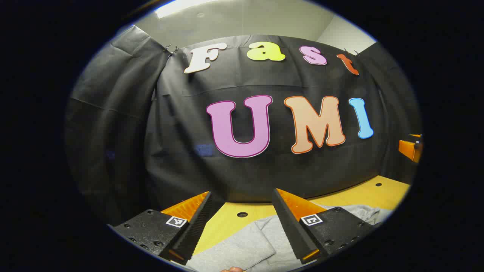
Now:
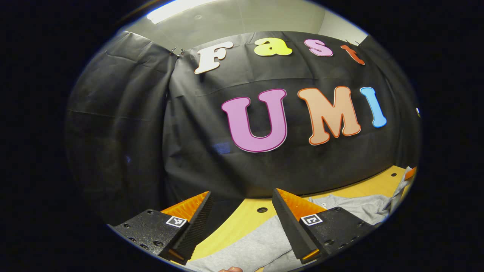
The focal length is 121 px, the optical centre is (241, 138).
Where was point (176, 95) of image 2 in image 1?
[163, 94]
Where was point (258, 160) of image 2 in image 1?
[240, 165]
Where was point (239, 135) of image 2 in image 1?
[222, 139]
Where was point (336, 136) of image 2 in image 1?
[319, 145]
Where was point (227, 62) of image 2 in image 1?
[218, 63]
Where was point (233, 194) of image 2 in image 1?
[213, 197]
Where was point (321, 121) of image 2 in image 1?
[306, 130]
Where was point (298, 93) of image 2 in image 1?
[285, 101]
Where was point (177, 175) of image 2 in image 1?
[158, 176]
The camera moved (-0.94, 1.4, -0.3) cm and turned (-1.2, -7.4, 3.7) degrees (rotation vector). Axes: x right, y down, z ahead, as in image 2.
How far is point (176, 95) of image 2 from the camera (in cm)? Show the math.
Same point in image 1: (163, 94)
Lens distortion: too large to triangulate
Depth by eye: about 64.3 cm
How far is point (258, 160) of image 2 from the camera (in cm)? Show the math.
Same point in image 1: (240, 165)
Lens distortion: small
Corrected for the turn = (240, 165) rotated by (1.2, 7.4, -3.7) degrees = (257, 162)
Parallax in y = 162 - 160 = 2 px, too small to triangulate
Depth by eye: about 58.5 cm
